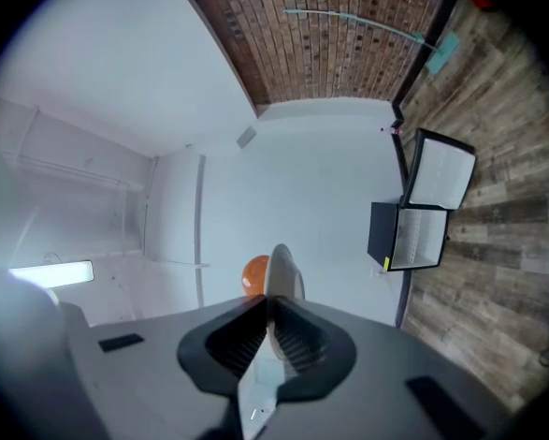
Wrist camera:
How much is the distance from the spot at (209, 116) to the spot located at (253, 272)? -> 1.52 meters.
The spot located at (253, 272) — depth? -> 0.12 meters.
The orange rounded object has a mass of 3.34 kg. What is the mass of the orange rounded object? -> 3.34 kg
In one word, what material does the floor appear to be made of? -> Wood
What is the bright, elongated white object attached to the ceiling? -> It is a light fixture that is switched on.
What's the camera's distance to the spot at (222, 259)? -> 1.31 meters.
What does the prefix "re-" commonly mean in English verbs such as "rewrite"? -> The prefix "re-" commonly means "again".
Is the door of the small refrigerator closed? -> No, it is open.
